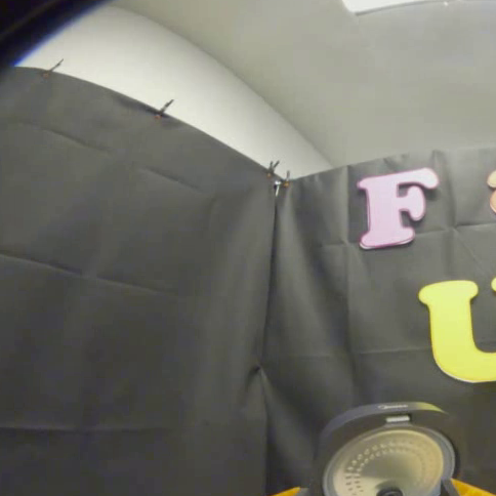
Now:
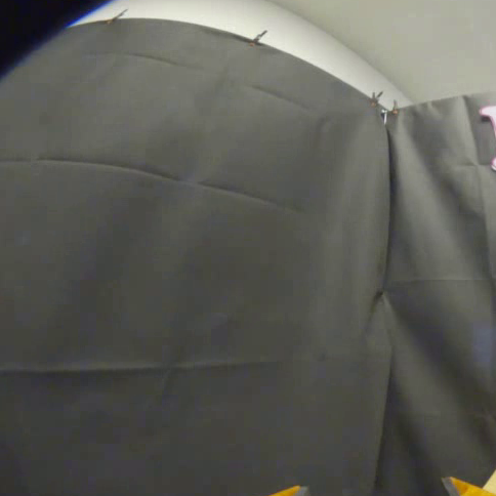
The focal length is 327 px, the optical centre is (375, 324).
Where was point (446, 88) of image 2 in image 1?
[361, 146]
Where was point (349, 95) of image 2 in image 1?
[244, 169]
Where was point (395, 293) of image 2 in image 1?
[270, 368]
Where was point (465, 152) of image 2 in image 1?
[338, 229]
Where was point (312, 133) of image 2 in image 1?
[199, 219]
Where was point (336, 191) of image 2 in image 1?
[217, 274]
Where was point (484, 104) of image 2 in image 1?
[363, 175]
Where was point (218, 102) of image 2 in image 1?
[119, 194]
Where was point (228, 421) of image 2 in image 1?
[129, 475]
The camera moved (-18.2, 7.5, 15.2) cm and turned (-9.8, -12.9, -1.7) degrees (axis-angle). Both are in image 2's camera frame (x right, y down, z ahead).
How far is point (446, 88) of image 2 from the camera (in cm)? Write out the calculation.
Same point in image 1: (361, 146)
Lens distortion: too large to triangulate
Depth by eye: about 278.4 cm
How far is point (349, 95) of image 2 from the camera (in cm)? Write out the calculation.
Same point in image 1: (244, 169)
Lens distortion: too large to triangulate
Depth by eye: about 107.4 cm
